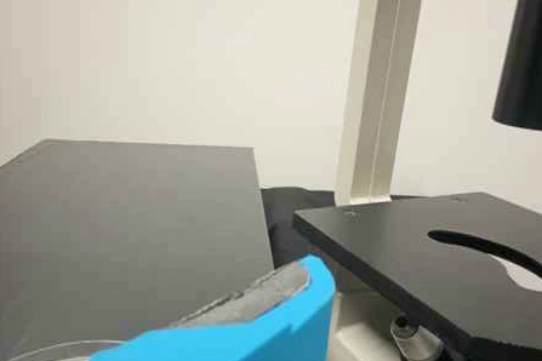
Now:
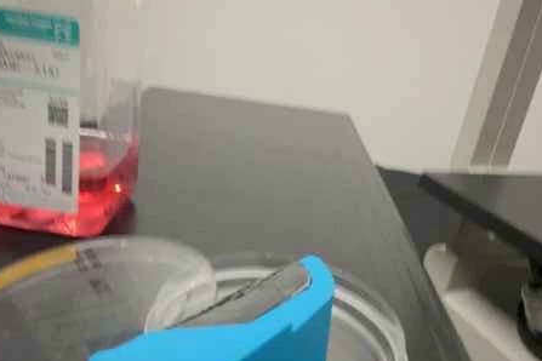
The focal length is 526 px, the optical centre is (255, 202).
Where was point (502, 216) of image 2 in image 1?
[360, 254]
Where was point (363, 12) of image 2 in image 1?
[269, 41]
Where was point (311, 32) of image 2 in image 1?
[221, 64]
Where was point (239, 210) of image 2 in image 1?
[97, 276]
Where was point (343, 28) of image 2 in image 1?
[252, 58]
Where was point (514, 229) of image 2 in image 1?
[370, 268]
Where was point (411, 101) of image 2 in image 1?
[327, 122]
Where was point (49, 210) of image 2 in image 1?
out of view
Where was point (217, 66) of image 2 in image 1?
[132, 105]
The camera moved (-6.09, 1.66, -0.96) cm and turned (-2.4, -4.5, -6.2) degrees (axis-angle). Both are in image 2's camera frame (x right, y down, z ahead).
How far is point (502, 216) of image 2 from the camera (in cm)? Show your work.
In image 1: (360, 254)
Lens distortion: small
With the camera's turn undone = (360, 254) rotated by (2.4, 4.5, 6.2) degrees = (398, 246)
Parallax in x = 398 - 502 = -104 px
Pixels from centre = 398 - 255 = 143 px
Depth = (focal length · move right - pixels from centre · move ahead) / parallax = (526 · (-6.09) - 143 · (-0.96)) / (-104) = (-3203.34 - (-137.28)) / (-104) = -3066.06 / (-104) = 29.5 cm
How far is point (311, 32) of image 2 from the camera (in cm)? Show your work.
In image 1: (221, 64)
Lens distortion: small
With the camera's turn undone = (221, 64) rotated by (2.4, 4.5, 6.2) degrees = (279, 40)
Parallax in x = 279 - 311 = -32 px
Pixels from centre = 279 - 255 = 24 px
Depth = (focal length · move right - pixels from centre · move ahead) / parallax = (526 · (-6.09) - 24 · (-0.96)) / (-32) = (-3203.34 - (-23.04)) / (-32) = -3180.3 / (-32) = 99.4 cm
